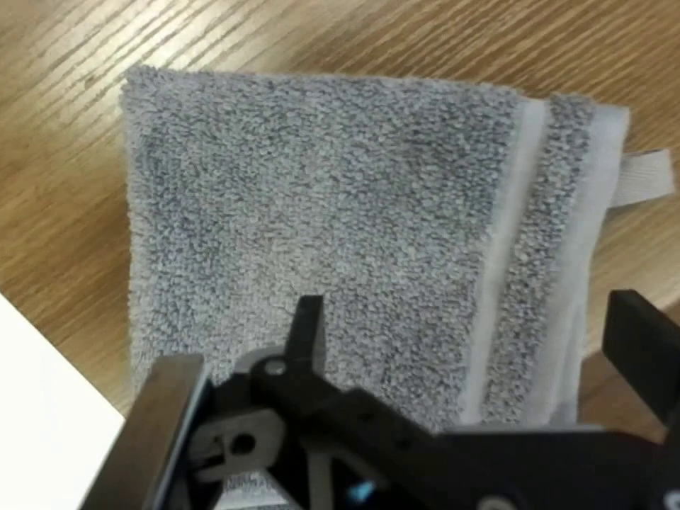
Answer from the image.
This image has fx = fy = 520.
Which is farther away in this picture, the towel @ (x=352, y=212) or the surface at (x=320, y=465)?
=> The towel @ (x=352, y=212), by depth.
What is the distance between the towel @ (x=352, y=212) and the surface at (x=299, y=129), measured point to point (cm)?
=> Roughly 3.7 cm.
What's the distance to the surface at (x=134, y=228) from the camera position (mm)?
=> 218 mm from the camera.
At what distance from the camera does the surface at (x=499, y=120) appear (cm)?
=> Somewhere near 19.1 cm.
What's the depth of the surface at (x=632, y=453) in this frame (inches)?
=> Estimated at 3.4 in.
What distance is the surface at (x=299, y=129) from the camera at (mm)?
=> Looks like 201 mm.
